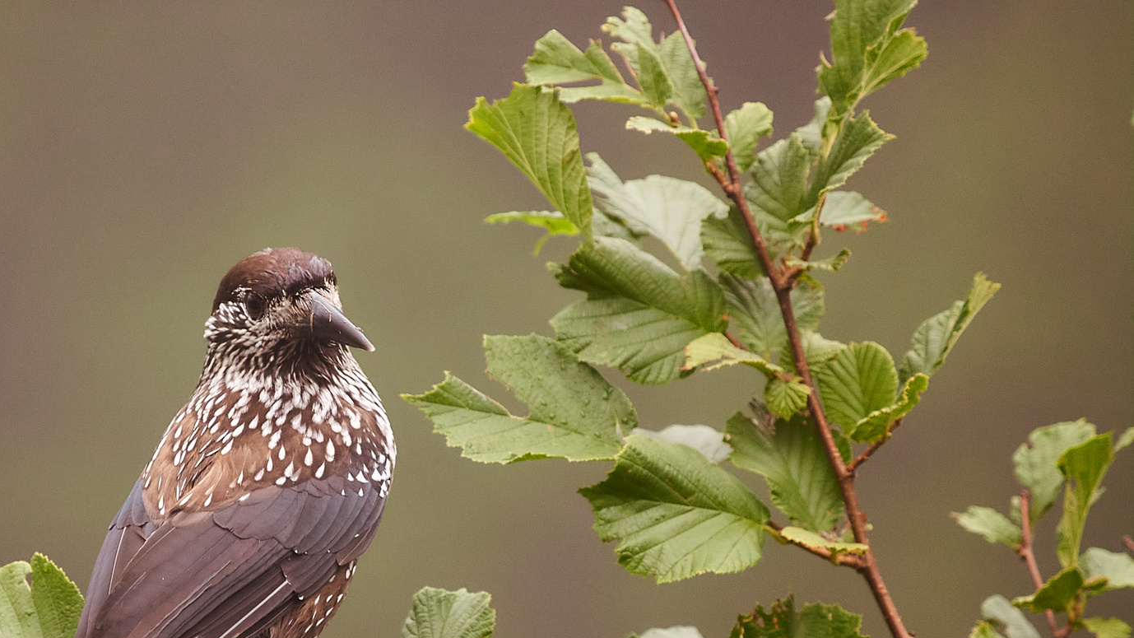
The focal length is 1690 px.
Query: Along the viewing direction, how far away is the spot at <648, 197>?
A) 0.815 metres B) 1.719 metres C) 0.386 metres D) 3.626 metres
Result: A
Query: How far is the green leaf at <550, 398> from me, looking through this camera?
A) 0.120 metres B) 0.406 metres C) 0.221 metres D) 0.746 metres
Result: D
Query: how about the spotted nutcracker, is it farther than 1.2 metres from the camera
A) No B) Yes
Result: A
Query: At what distance from the camera does the spot at <301, 451> appear?
A) 0.500 metres B) 0.789 metres
Result: B
Query: Camera distance of the spot at <230, 456>?
A) 0.129 metres B) 0.426 metres C) 0.235 metres D) 0.775 metres
Result: D
Query: Can you measure the spotted nutcracker at <218, 548> to the green leaf at <550, 398>?
A) 0.299 metres B) 0.159 metres
Result: B
